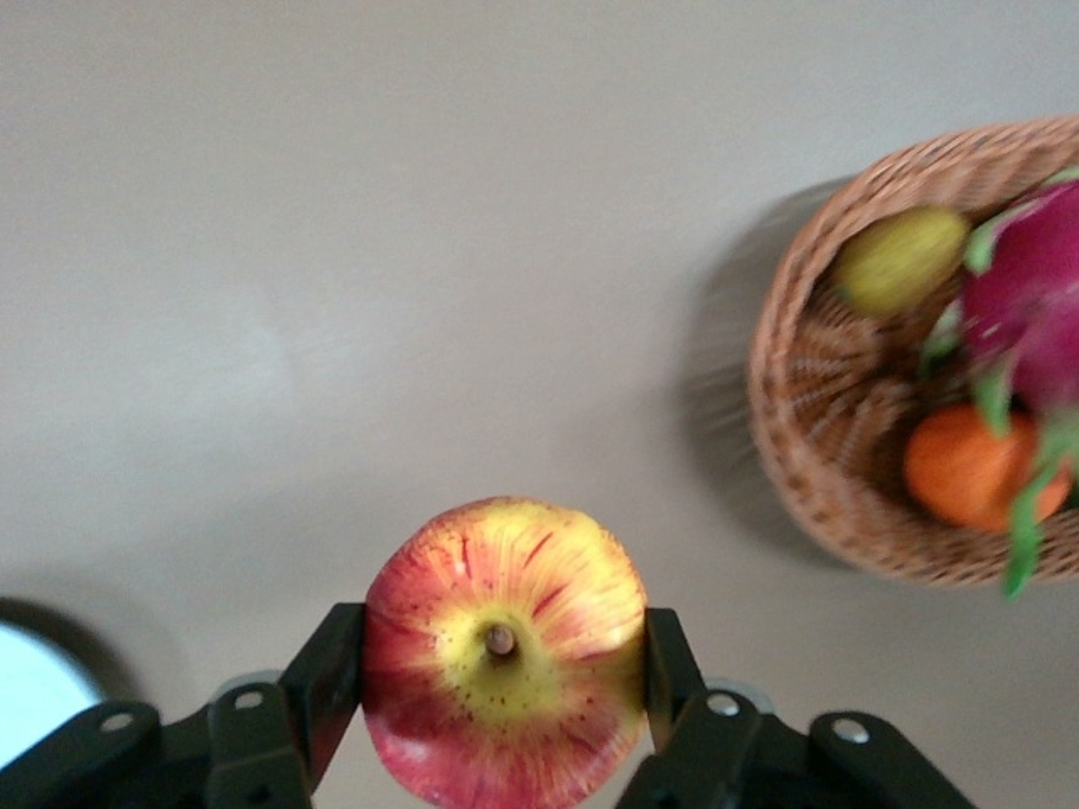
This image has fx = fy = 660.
width of the yellow-green fruit at (889, 265)?
4.6 cm
